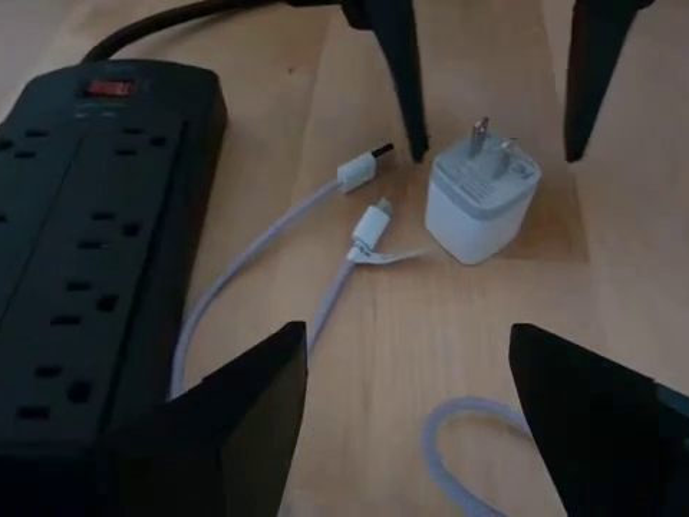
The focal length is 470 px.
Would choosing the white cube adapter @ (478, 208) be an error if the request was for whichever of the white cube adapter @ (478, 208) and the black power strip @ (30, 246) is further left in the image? yes
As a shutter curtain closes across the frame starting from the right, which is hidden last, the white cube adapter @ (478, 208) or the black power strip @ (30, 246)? the black power strip
